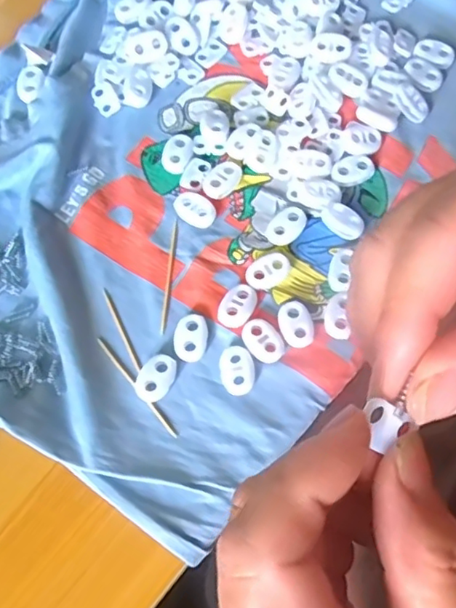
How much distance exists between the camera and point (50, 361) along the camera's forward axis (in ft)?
0.89

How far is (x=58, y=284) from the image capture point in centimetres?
28.3

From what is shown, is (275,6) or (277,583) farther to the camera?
(275,6)

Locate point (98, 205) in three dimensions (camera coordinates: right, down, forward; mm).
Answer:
(-66, -50, 304)

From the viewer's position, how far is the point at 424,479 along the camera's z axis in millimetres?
134

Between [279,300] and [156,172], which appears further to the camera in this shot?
[156,172]

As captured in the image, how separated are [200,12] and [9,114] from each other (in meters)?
0.12

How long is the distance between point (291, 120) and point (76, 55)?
0.13m

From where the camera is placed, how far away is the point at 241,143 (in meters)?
0.31

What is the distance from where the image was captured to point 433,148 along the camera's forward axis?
0.996ft

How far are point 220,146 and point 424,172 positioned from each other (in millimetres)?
107

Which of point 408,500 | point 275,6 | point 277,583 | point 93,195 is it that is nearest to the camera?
point 277,583

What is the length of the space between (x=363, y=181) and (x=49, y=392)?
0.18m

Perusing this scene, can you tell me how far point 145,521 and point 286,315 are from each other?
0.11 meters

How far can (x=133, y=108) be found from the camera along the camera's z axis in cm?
32.5

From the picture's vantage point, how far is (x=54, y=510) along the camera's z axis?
9.90 inches

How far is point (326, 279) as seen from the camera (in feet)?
0.92

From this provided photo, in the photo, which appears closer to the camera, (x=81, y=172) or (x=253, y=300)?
(x=253, y=300)

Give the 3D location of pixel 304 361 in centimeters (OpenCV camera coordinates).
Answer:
(3.5, 2.6, 26.2)

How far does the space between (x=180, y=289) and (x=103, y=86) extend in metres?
0.13

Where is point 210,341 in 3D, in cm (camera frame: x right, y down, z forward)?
(-0.8, 1.8, 27.2)

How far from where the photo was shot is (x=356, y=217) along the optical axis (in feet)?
0.93

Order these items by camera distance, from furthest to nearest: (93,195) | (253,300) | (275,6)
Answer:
(275,6) → (93,195) → (253,300)
